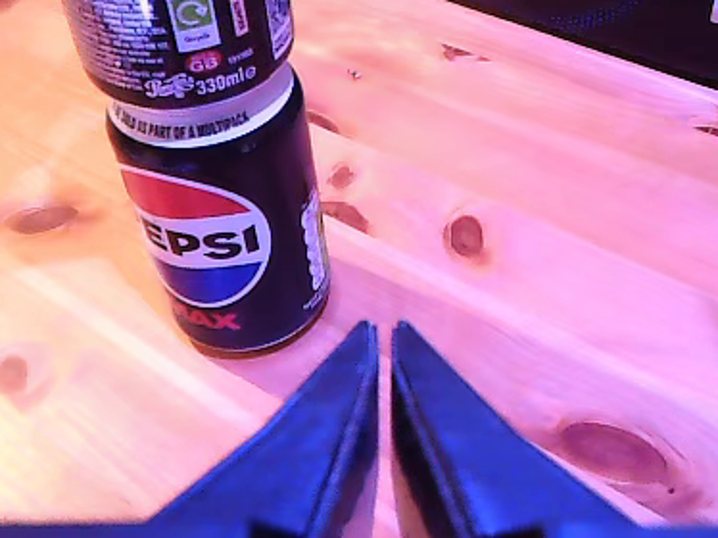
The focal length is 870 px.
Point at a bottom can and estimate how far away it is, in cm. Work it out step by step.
Position in the image: (231, 220)
Edges: (143, 233), (319, 206)
Size in the image = sqrt((319 - 143)**2 + (233 - 206)**2) = 178 px
Real size ~ 6.1 cm
Depth = focal length * real size / size in the image = 870 * 6.1 / 178 = 29.8 cm
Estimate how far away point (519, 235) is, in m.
0.366
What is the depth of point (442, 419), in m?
0.097
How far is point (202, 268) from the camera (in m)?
0.295
